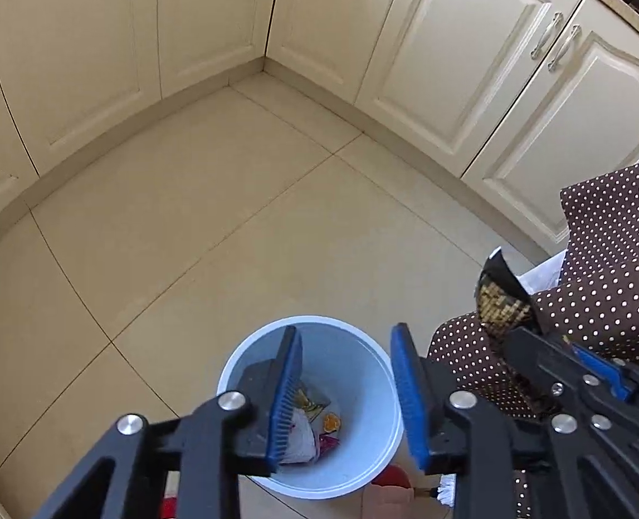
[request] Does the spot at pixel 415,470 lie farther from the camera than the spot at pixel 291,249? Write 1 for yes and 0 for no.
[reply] 0
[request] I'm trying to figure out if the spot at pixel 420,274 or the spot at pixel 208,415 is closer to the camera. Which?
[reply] The spot at pixel 208,415
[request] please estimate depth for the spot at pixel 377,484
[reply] 55.5 cm
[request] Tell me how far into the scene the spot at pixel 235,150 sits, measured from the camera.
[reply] 93.2 cm
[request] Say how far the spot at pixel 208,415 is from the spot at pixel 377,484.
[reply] 63.9 cm
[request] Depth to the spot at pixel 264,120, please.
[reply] 101.8 cm
